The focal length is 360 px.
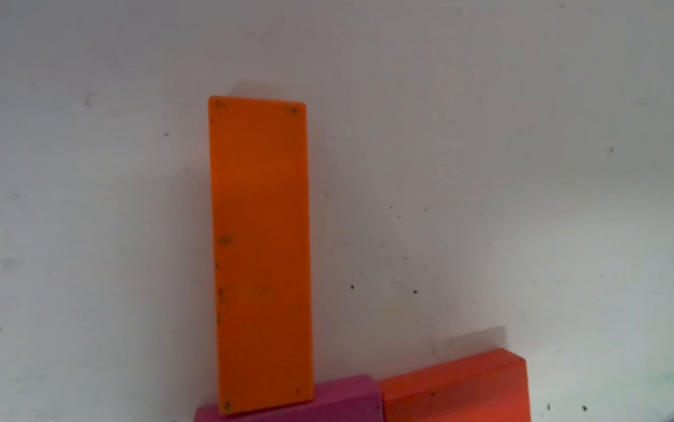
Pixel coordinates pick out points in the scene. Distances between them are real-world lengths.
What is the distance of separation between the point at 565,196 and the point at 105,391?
18.7 cm

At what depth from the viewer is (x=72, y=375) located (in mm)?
108

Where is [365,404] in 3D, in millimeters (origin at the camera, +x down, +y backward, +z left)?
(62, -118, -10)

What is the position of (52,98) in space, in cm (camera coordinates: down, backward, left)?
(-3.0, -11.1, 8.2)

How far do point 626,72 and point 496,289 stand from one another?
0.11 metres

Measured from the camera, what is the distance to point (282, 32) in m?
0.13

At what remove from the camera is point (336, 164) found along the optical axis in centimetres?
13.2

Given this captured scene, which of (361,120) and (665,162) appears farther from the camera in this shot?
(665,162)

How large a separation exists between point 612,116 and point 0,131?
0.751 ft

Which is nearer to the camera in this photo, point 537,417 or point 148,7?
point 148,7

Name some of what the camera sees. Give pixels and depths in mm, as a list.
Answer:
- red block [454,411]: 124 mm
- orange block [263,255]: 112 mm

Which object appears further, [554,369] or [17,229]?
[554,369]

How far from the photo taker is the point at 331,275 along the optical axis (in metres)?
0.13

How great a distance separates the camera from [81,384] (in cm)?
10.9

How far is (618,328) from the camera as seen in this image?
6.33 inches

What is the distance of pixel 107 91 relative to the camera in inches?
4.53

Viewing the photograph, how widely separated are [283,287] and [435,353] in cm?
6.9

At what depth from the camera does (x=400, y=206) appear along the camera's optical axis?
5.39 inches
